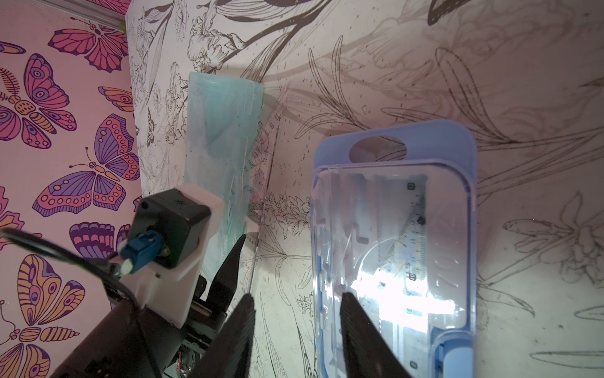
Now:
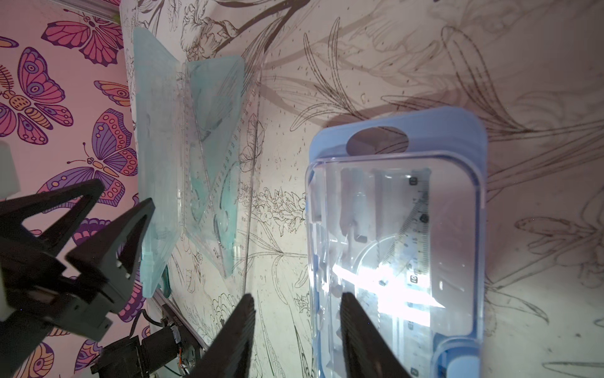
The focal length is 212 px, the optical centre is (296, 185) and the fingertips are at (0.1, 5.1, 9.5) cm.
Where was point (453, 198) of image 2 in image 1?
[447, 202]
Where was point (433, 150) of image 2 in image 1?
[428, 158]
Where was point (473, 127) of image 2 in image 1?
[465, 137]
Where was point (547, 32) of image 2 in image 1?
[527, 56]
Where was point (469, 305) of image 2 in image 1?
[463, 300]
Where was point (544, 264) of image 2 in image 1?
[530, 262]
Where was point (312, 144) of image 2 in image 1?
[316, 151]
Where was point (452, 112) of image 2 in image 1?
[446, 124]
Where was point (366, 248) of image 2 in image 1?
[367, 248]
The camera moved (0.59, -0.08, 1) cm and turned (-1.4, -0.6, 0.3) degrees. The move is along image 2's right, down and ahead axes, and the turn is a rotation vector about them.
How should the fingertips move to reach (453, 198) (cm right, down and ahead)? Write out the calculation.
Match in image 1: (447, 202)
Lens distortion: small
Corrected for the turn = (447, 202) rotated by (1.4, 0.6, -0.3) degrees = (450, 196)
Parallax in x = 450 - 453 = -3 px, too small to triangulate
Depth by eye ≈ 10.2 cm
Right of the camera = (x - centre x) · depth / focal length = (453 - 296) · 10.2 / 212 = 7.6 cm
Down from the camera = (y - centre y) · depth / focal length = (198 - 185) · 10.2 / 212 = 0.6 cm
Offset = (right, down, depth) - fingertips = (7.6, 0.6, 10.2) - (0.1, 5.1, 9.5) = (7.5, -4.5, 0.7) cm
Between the fingers? no
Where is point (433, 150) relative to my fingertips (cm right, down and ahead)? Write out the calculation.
Match in image 1: (428, 158)
Lens distortion: small
Corrected for the turn = (428, 158) rotated by (1.4, 0.6, -0.3) degrees = (431, 152)
Parallax in x = 431 - 433 = -2 px, too small to triangulate
Depth by eye ≈ 10.8 cm
Right of the camera ≈ 7.0 cm
Down from the camera ≈ -1.6 cm
Offset = (right, down, depth) - fingertips = (7.0, -1.6, 10.8) - (0.1, 5.1, 9.5) = (6.9, -6.7, 1.3) cm
Between the fingers? no
